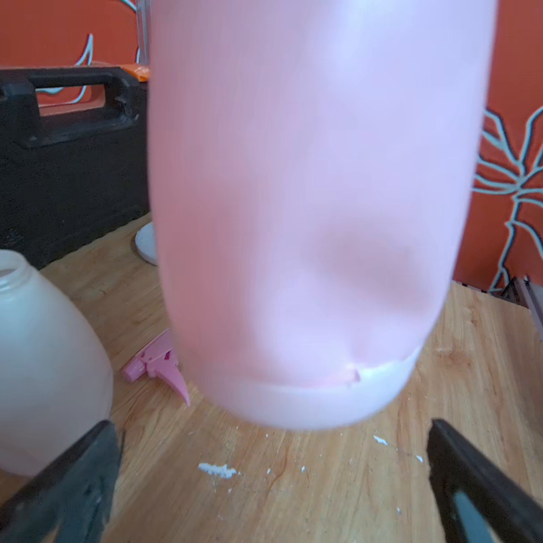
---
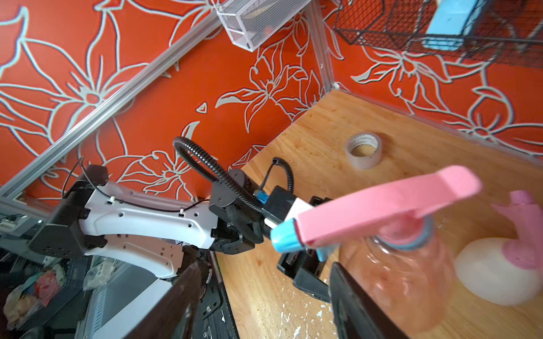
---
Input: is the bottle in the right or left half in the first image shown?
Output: Left.
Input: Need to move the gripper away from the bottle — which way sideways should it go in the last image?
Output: Left.
